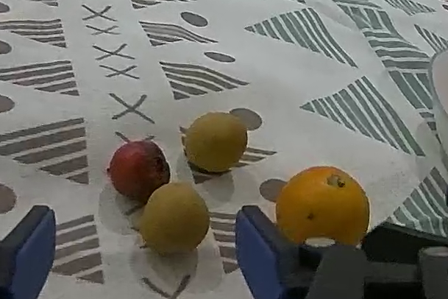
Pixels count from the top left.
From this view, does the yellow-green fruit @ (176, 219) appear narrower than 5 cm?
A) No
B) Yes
B) Yes
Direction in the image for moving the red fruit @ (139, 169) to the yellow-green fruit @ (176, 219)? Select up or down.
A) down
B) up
A) down
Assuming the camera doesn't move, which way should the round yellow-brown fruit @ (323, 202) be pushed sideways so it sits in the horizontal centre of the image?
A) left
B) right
A) left
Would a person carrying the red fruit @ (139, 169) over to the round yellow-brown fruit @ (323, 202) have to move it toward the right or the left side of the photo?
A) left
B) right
B) right
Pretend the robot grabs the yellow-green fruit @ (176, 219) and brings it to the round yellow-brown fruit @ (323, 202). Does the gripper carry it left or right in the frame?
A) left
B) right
B) right
